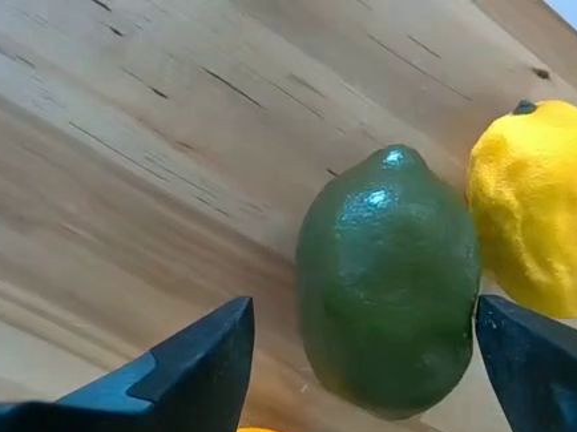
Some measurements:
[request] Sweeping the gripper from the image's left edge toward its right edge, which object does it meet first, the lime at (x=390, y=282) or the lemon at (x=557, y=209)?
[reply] the lime
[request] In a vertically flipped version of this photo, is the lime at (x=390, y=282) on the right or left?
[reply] right
